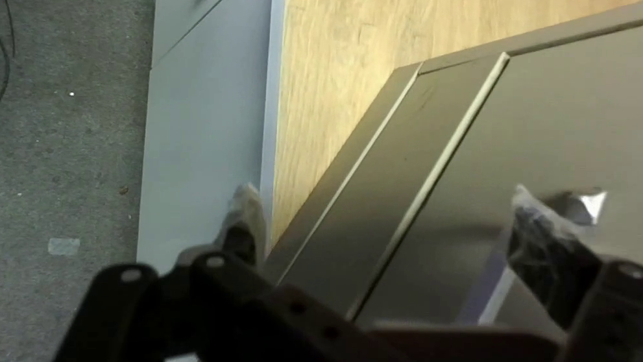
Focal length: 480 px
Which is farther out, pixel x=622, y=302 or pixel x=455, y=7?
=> Pixel x=455, y=7 sits farther back.
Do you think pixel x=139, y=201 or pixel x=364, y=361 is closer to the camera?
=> Pixel x=364, y=361, I think.
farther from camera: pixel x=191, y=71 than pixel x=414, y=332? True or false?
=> True
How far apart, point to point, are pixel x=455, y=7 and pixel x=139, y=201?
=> It comes to 85.3 cm.
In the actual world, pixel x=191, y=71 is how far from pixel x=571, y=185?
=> About 58.9 cm, straight-line.
